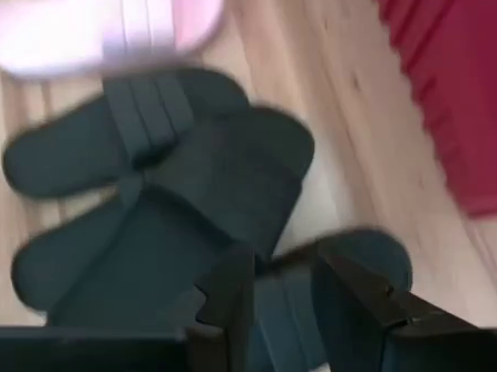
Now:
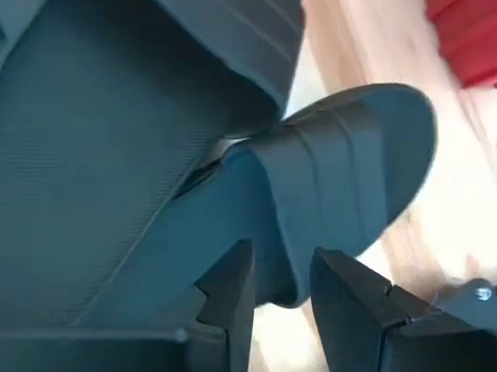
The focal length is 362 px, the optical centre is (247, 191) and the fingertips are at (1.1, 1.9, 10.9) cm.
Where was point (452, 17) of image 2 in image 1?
[452, 162]
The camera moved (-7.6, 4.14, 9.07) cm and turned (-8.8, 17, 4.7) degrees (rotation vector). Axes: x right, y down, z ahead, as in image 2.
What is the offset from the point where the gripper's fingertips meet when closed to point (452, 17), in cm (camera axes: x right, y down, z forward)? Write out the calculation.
Match in image 1: (452, 162)
Lens distortion: small
Without the rotation = (452, 162) rotated by (8.8, -17, -4.7) degrees = (326, 100)
Shift in x = 326 - 452 = -126 px
Pixels from centre = 326 - 247 = 79 px
Depth = (focal length × move right - pixels from centre × move ahead) / shift = (362 × (-7.6) - 79 × 9.07) / (-126) = (-2751.2 - 716.53) / (-126) = -3467.73 / (-126) = 27.5 cm
Right of the camera ≈ 15.8 cm
Down from the camera ≈ -13.4 cm
From the fingertips = (right, down, depth) - fingertips = (15.8, -13.4, 27.5) - (1.1, 1.9, 10.9) = (14.7, -15.3, 16.6) cm
If I closed now, would that point be between the fingertips? no
